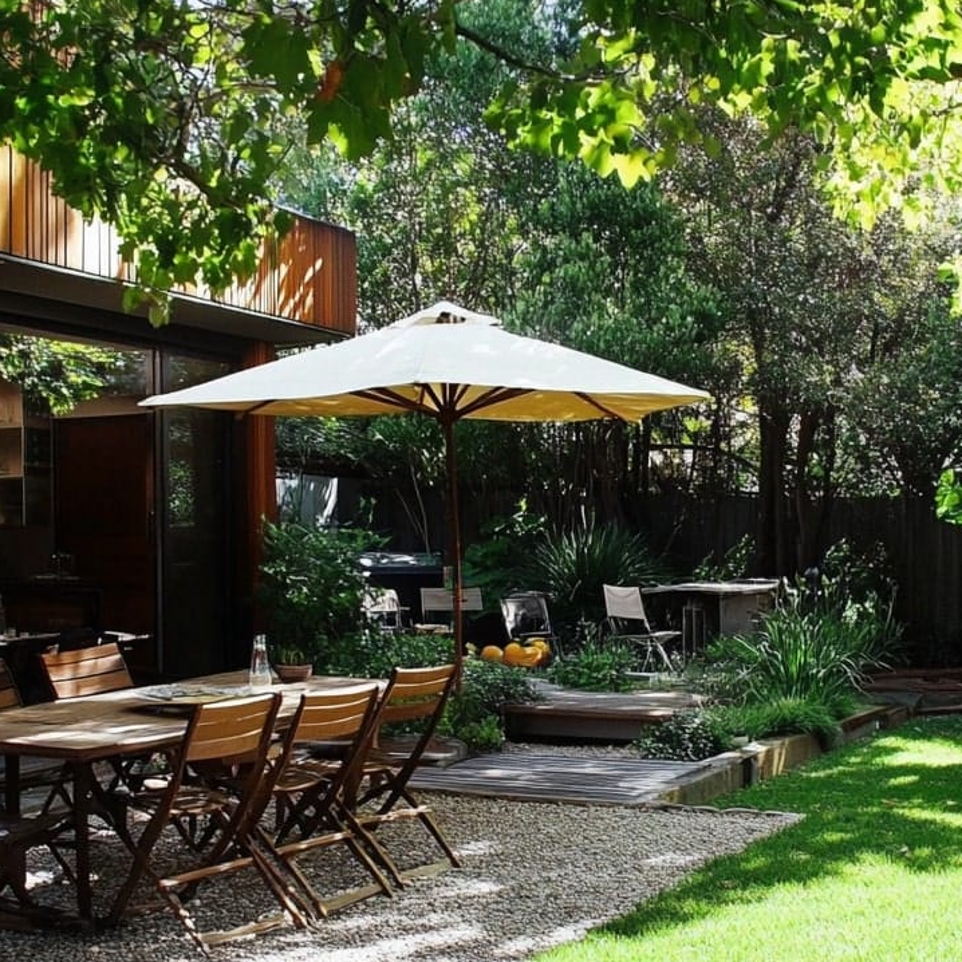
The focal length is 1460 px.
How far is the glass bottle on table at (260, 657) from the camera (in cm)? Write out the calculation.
Opposite edges: (261, 633), (261, 689)
Real span ~ 23.6 cm
Span in pixels = 689 - 633 = 56 px
Distance = focal length * real span / span in pixels = 1460 * 23.6 / 56 = 615.3 cm
